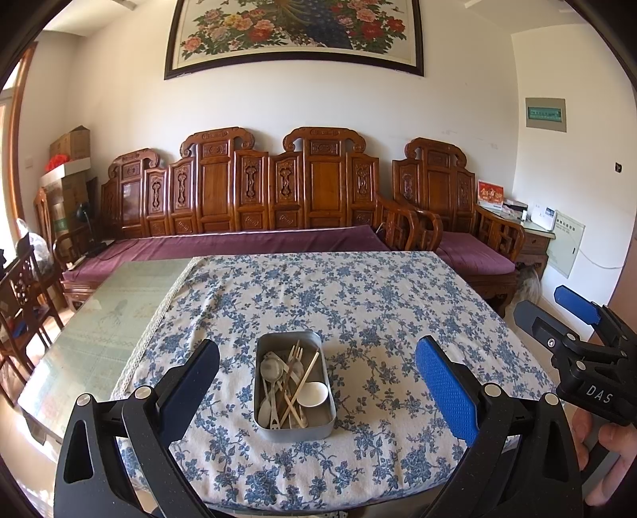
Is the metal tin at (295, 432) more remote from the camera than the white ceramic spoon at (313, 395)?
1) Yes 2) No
2) No
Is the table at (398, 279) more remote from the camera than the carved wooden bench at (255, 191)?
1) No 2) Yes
1) No
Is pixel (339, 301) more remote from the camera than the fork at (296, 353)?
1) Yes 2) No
1) Yes
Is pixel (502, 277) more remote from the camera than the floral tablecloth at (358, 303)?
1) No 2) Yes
2) Yes
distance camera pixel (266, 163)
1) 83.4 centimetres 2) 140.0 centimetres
2) 140.0 centimetres
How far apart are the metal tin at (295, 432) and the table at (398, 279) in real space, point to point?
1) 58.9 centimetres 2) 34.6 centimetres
1) 58.9 centimetres
